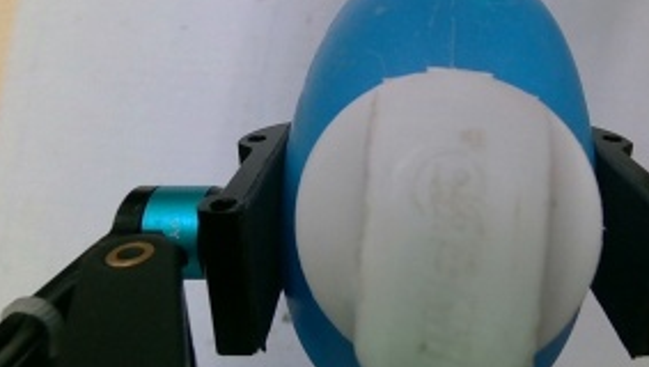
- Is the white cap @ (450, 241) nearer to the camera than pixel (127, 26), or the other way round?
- The white cap @ (450, 241) is in front.
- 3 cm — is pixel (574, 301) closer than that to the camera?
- no
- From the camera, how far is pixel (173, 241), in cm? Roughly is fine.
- Its depth is about 8 cm.
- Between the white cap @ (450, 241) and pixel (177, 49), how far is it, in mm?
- They're about 365 mm apart.
